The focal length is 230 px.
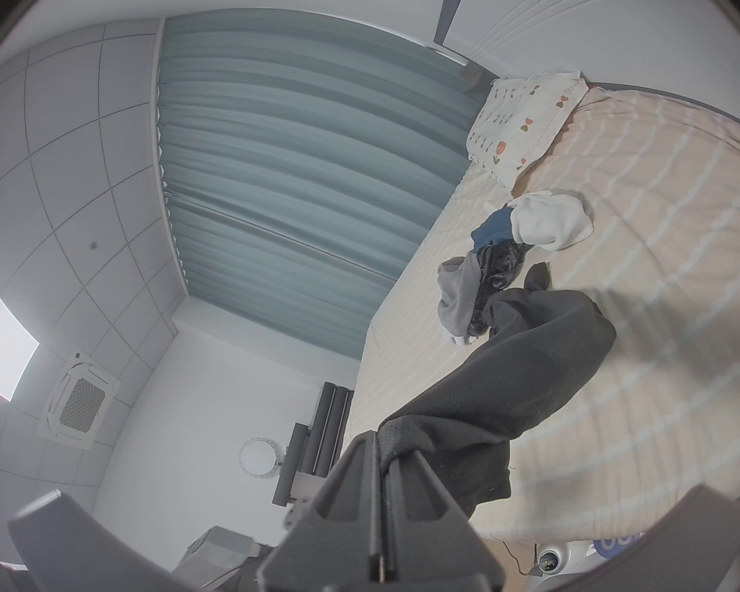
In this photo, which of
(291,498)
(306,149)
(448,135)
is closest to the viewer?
(448,135)

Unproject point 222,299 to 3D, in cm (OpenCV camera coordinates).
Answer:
(-206.4, 2.9, 290.2)

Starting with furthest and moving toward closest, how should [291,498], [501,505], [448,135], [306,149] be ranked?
[291,498] > [306,149] > [448,135] > [501,505]

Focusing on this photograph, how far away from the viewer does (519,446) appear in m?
0.317

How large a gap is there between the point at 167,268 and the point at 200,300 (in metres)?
0.777

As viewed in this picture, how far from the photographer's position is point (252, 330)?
9.982ft

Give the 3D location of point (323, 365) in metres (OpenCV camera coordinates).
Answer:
(-0.657, 0.973, 3.139)

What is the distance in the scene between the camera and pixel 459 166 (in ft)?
4.572

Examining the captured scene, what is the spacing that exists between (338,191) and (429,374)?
1.477 metres

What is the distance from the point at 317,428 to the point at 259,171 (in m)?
2.872

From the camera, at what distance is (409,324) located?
3.728ft

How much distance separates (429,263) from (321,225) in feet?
3.617

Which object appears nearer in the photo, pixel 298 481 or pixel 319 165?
pixel 319 165

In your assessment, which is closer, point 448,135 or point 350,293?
point 448,135

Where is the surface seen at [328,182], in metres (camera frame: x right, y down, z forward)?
(-0.313, -0.849, 1.636)

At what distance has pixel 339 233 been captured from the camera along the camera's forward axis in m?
1.930

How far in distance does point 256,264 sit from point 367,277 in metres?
1.198

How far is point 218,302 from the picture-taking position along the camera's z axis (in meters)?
2.962

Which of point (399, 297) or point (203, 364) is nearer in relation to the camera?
point (399, 297)

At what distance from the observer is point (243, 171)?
5.354 ft

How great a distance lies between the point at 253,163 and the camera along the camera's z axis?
157.6 cm

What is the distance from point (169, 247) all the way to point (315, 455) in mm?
3119

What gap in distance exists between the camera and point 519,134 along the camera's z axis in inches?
20.59
